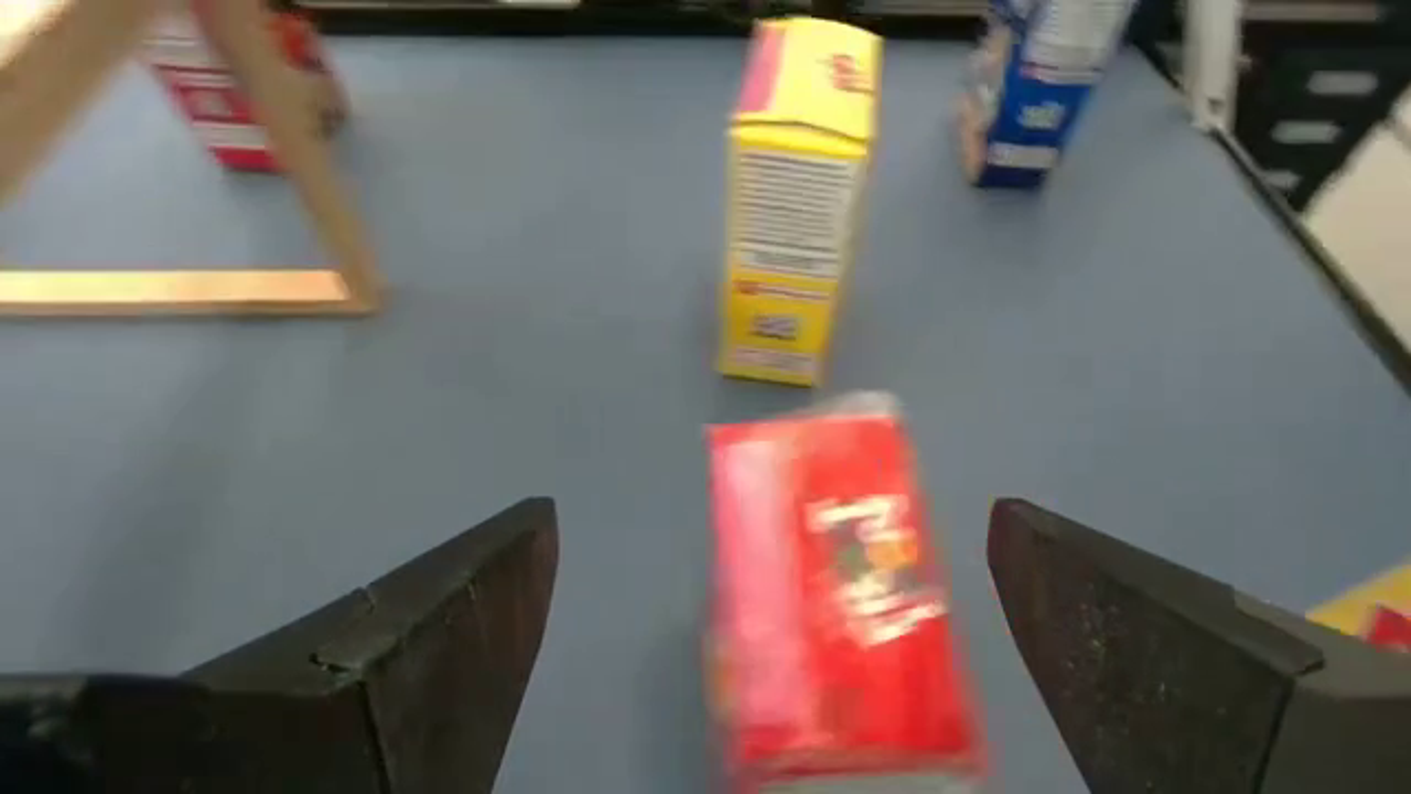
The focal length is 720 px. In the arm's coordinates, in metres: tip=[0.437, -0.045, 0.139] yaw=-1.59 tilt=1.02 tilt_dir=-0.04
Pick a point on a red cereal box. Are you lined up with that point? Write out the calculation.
Red cereal box: at (841, 676)
Going straight down, the gripper lands at: (764, 589)
Error right in the image: about 0.012 m
Error up in the image: about -0.016 m
Image right, in the arm's axes = (cos(yaw), sin(yaw)) = (cos(-1.59), sin(-1.59)) = (-0.019, -1.000)
Image up, in the arm's axes = (-sin(yaw), cos(yaw)) = (1.000, -0.019)
Move = error right * image right + error up * image up = 0.012 * (-0.019, -1.000) + (-0.016) * (1.000, -0.019) = (-0.016, -0.012) m
New position = tip + move = (0.437, -0.045) + (-0.016, -0.012) = (0.421, -0.057) m
Distance to move = sqrt((-0.016)^2 + (-0.012)^2) = 0.02000 m
Lined up (within 0.02 m)? 0.02000 >= 0.02, so no
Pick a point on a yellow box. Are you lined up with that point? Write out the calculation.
Yellow box: at (805, 111)
Going straight down, the gripper lands at: (764, 589)
Error right in the image: about 0.019 m
Error up in the image: about 0.150 m
Image right, in the arm's axes = (cos(yaw), sin(yaw)) = (cos(-1.59), sin(-1.59)) = (-0.019, -1.000)
Image up, in the arm's axes = (-sin(yaw), cos(yaw)) = (1.000, -0.019)
Move = error right * image right + error up * image up = 0.019 * (-0.019, -1.000) + 0.150 * (1.000, -0.019) = (0.150, -0.022) m
New position = tip + move = (0.437, -0.045) + (0.150, -0.022) = (0.587, -0.067) m
Distance to move = sqrt(0.150^2 + (-0.022)^2) = 0.152 m
Lined up (within 0.02 m)? 0.152 >= 0.02, so no
